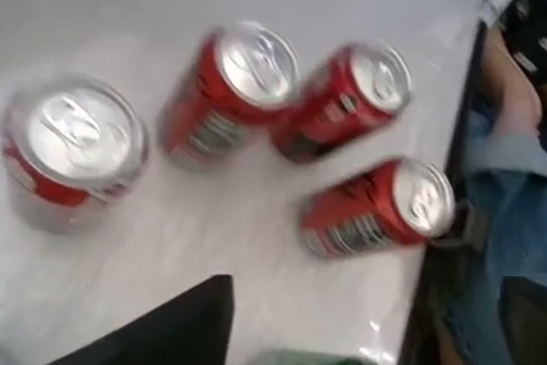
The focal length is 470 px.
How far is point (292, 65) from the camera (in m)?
0.286
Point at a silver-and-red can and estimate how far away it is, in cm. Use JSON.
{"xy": [73, 135], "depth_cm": 21.0}
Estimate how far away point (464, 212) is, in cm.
45.6
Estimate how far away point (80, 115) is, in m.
0.214
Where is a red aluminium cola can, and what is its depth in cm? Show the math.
Pixel: (229, 100)
Edges: (187, 76), (273, 124)
Span in pixels = sqrt((273 - 187)**2 + (124 - 76)**2) = 98 px
Physical span ~ 5.9 cm
Depth = focal length * physical span / span in pixels = 470 * 5.9 / 98 = 28.3 cm
